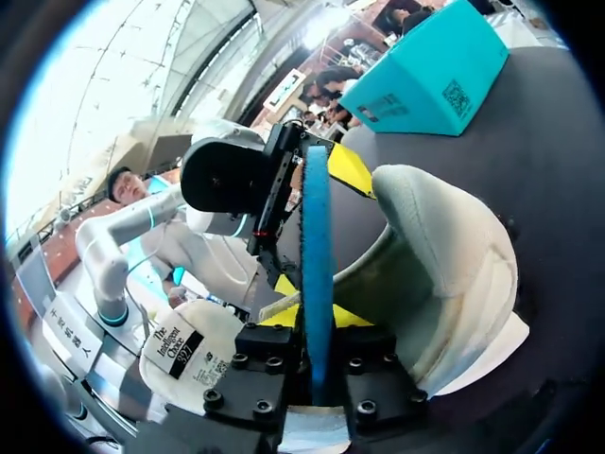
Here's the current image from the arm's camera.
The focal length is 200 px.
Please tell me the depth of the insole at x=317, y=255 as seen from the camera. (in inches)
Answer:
Approximately 2.5 inches.
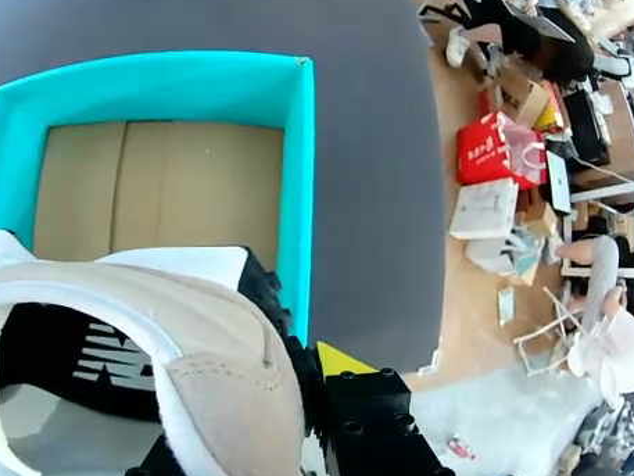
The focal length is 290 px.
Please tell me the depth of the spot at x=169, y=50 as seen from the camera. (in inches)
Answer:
Approximately 12.8 inches.
